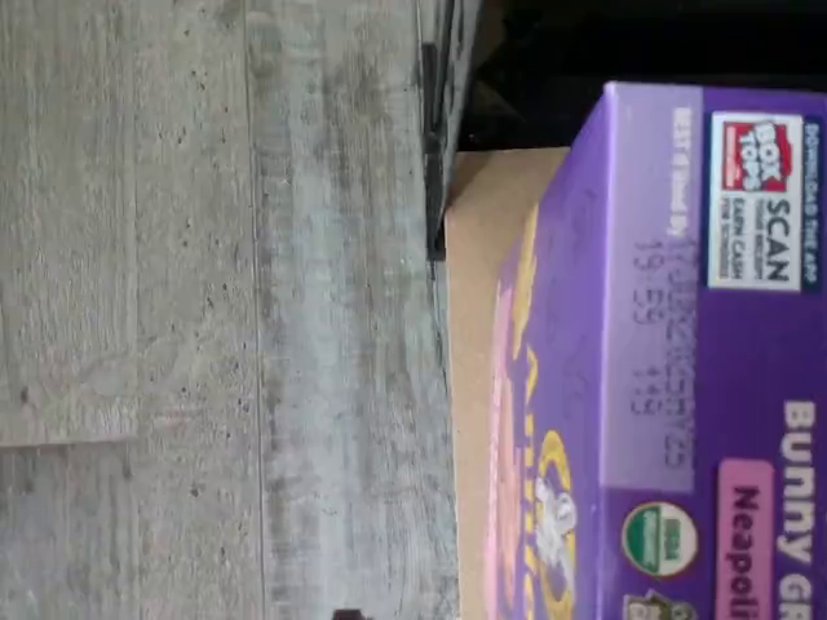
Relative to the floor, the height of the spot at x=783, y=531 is 27.6 cm.
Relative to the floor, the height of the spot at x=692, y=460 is 27.5 cm.
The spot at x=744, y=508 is 27.6 cm above the floor.
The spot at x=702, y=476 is 27.5 cm above the floor.
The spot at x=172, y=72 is 0.0 cm above the floor.
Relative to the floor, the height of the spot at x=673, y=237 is 27.5 cm.
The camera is 38.0 cm above the floor.
